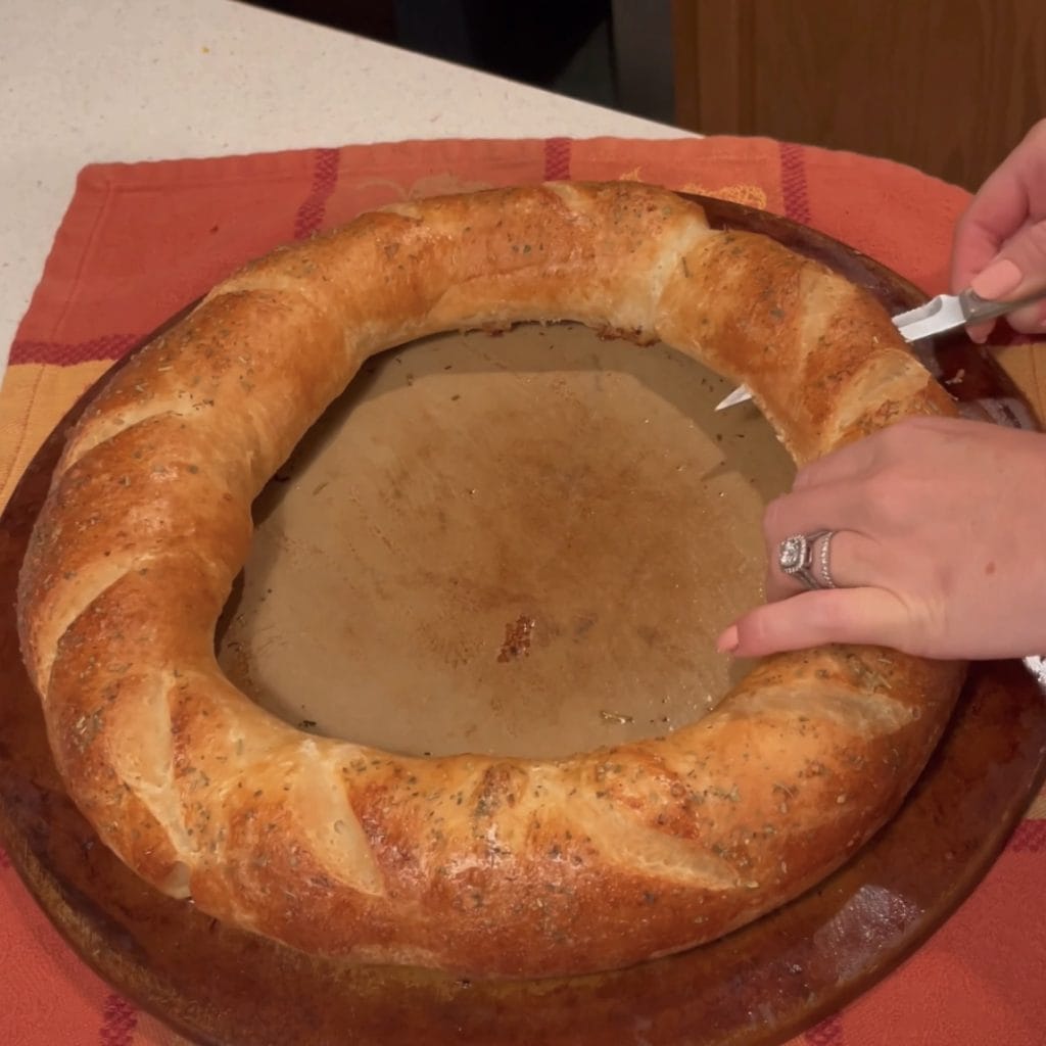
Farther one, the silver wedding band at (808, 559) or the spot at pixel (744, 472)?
The spot at pixel (744, 472)
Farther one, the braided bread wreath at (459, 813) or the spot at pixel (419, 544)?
The spot at pixel (419, 544)
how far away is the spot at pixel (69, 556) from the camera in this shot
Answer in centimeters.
63.3 cm
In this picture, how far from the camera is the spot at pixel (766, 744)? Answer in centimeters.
57.0 cm
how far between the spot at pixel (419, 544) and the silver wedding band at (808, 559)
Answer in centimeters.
17.4 cm
